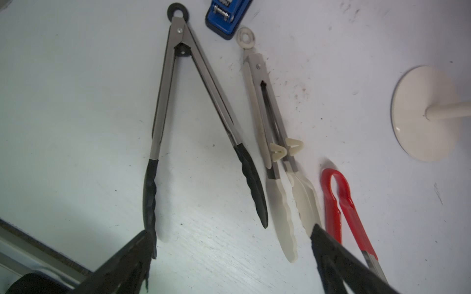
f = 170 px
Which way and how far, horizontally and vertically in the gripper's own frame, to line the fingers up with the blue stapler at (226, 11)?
left by 0.2 inches / up by 5.0 inches

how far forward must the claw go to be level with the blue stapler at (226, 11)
5.8 inches

